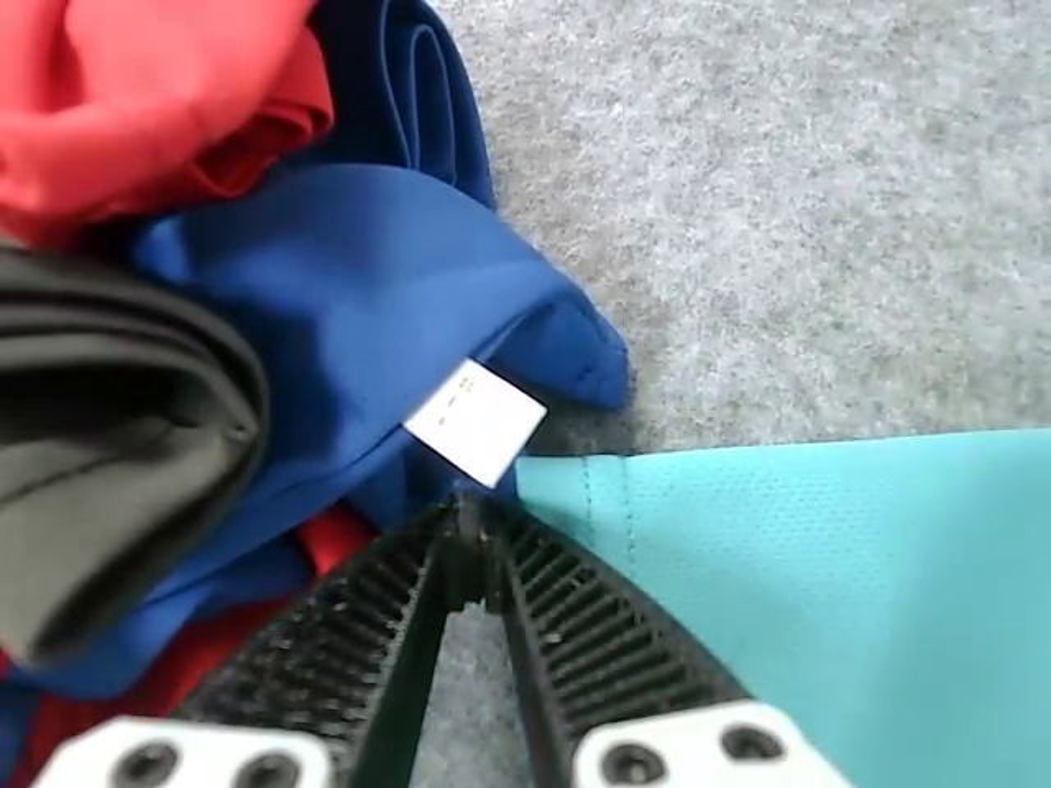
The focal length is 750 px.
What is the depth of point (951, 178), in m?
0.16
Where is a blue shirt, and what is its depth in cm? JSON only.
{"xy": [329, 281], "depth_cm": 11.5}
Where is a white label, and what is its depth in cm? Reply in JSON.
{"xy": [475, 424], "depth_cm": 10.8}
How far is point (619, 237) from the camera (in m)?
0.16
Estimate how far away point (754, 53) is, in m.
0.18
